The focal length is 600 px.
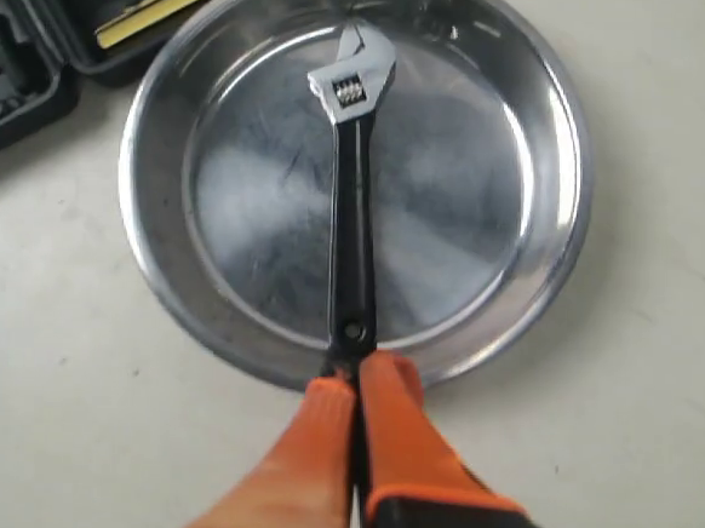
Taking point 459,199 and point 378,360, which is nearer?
point 378,360

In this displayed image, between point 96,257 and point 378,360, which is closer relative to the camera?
point 378,360

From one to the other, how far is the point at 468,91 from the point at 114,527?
296 millimetres

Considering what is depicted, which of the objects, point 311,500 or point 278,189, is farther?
point 278,189

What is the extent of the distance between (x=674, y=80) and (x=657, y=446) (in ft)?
0.658

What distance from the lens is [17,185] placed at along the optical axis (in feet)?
1.111

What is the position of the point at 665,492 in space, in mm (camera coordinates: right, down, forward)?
(157, 115, 304)

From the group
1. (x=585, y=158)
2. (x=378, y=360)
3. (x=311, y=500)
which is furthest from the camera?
(x=585, y=158)

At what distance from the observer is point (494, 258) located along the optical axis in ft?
1.054

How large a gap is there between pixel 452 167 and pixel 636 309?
123mm

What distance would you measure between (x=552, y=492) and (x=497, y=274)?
0.370 ft

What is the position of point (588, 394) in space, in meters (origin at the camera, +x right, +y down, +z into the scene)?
(0.122, 0.067, 0.312)

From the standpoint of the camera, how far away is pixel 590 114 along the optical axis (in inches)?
13.17

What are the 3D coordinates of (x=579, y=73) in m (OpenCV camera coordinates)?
(0.130, -0.109, 0.338)

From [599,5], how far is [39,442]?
15.40 inches

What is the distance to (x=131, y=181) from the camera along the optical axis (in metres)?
0.300

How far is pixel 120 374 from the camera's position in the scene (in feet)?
1.055

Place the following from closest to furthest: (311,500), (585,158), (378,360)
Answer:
(311,500) → (378,360) → (585,158)

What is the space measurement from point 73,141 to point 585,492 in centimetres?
33.3

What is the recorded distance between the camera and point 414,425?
0.299ft

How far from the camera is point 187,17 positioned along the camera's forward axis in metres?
0.324

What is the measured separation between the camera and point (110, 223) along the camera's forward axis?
0.333m

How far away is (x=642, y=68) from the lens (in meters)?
0.337
